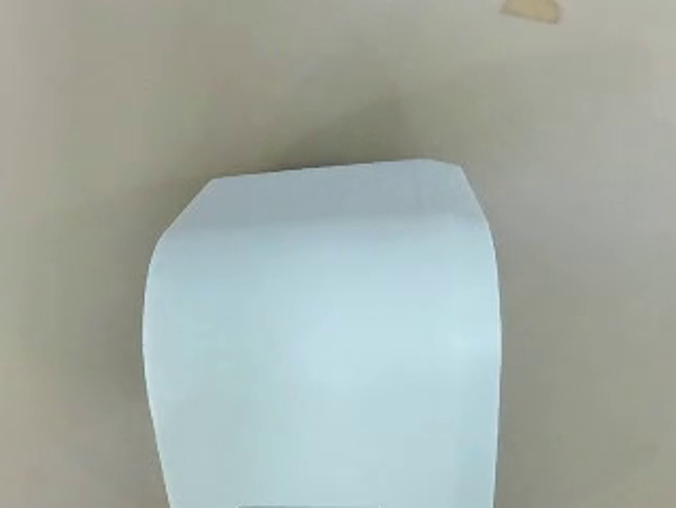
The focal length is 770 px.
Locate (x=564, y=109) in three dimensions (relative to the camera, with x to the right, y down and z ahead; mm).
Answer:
(49, -32, 160)

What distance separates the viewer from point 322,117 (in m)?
0.16

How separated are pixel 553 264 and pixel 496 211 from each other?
0.02 metres

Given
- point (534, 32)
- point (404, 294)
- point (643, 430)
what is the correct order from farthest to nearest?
point (643, 430) > point (534, 32) > point (404, 294)

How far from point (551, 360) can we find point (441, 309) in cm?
9.1

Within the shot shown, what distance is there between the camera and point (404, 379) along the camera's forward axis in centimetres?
9.9

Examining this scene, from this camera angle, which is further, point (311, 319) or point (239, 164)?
point (239, 164)

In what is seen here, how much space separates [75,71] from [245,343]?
8.8 cm

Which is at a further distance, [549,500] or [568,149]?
[549,500]

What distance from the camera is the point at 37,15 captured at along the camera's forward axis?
0.495 feet

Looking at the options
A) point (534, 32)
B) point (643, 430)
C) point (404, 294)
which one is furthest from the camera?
point (643, 430)

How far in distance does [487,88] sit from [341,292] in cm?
7.9

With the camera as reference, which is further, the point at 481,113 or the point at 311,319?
the point at 481,113

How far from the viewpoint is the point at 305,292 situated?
3.87 inches

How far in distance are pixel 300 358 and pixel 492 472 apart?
32mm

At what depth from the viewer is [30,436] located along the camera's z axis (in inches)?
7.10

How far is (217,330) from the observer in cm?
9.9

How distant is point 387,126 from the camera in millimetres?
161

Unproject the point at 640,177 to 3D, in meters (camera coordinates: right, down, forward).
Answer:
(0.068, -0.018, 0.165)

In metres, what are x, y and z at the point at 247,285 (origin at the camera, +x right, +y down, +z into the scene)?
(-0.012, 0.004, 0.099)

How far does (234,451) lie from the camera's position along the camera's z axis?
0.10m

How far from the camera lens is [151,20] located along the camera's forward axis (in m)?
0.15

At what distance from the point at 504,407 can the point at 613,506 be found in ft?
0.15
